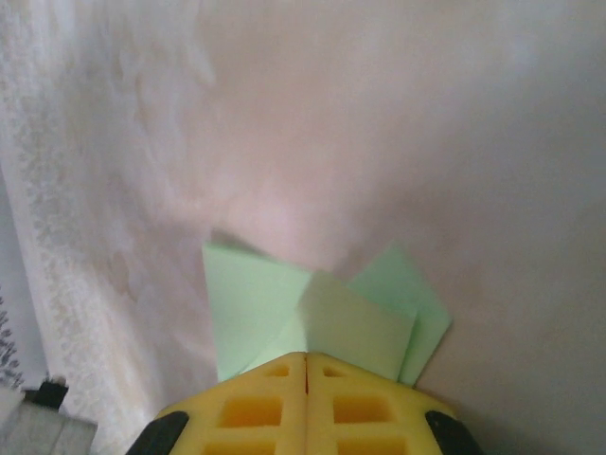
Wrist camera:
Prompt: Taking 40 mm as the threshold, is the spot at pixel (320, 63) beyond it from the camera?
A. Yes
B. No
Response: A.

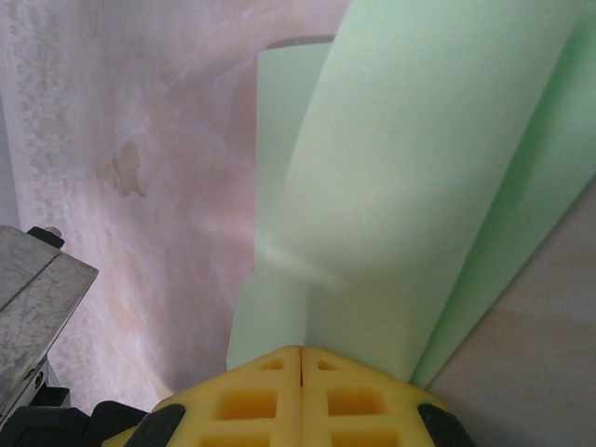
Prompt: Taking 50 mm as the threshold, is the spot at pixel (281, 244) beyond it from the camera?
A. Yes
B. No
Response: A.

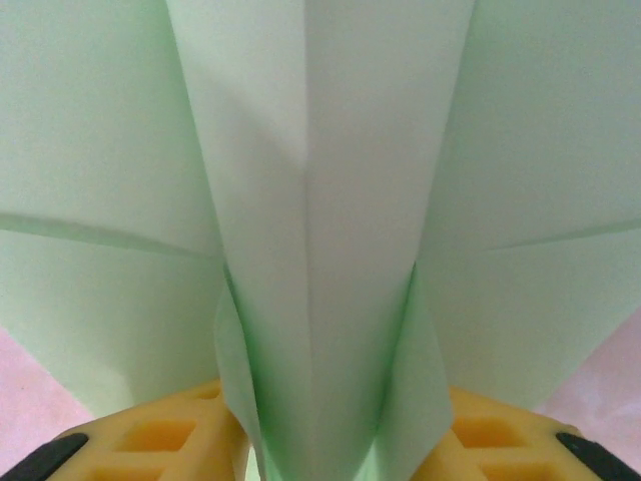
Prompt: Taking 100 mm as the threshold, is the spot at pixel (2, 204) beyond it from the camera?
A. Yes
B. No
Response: B.

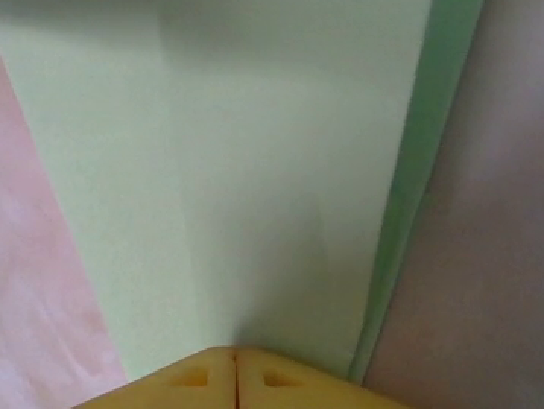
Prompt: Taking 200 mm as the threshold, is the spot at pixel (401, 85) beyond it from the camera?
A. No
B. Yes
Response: A.

